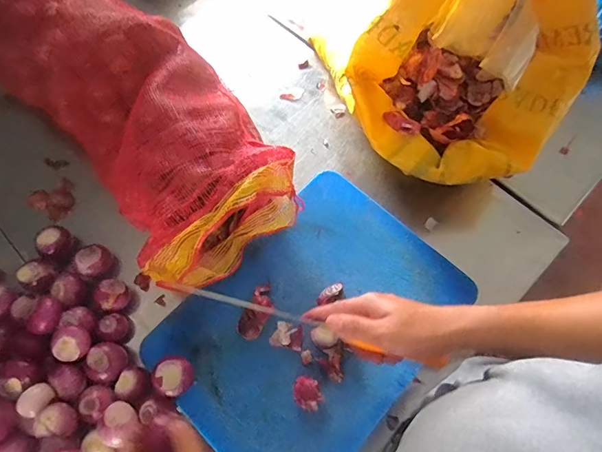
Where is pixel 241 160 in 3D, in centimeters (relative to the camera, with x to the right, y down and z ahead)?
(-7.6, -8.5, 52.9)

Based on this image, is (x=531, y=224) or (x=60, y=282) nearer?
(x=60, y=282)

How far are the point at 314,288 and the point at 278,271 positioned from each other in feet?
0.192

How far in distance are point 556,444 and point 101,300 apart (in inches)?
20.91

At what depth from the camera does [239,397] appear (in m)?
0.536

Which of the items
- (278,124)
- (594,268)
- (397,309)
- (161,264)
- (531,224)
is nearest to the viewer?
(397,309)

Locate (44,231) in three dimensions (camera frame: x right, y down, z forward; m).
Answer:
(-0.379, 0.009, 0.606)

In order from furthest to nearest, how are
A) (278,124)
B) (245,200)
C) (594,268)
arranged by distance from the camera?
(594,268) → (278,124) → (245,200)

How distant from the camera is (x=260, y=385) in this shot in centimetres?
54.3

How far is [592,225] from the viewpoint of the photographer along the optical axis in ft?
5.113

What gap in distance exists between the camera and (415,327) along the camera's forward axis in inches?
16.24

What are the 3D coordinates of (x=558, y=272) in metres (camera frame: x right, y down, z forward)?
(0.934, 0.169, 1.492)

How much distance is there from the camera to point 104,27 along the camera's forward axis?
595 mm

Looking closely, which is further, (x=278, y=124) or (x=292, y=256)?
(x=278, y=124)

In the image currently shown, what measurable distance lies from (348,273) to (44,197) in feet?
1.636

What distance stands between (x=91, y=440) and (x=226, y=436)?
16.4 cm

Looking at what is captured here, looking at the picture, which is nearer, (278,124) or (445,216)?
(445,216)

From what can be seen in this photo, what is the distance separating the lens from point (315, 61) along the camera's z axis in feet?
2.479

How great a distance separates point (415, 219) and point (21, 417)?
59.8 cm

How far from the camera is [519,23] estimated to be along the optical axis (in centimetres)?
46.4

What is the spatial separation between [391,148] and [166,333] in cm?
39.2

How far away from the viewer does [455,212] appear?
645mm

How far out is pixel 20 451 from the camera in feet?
1.645
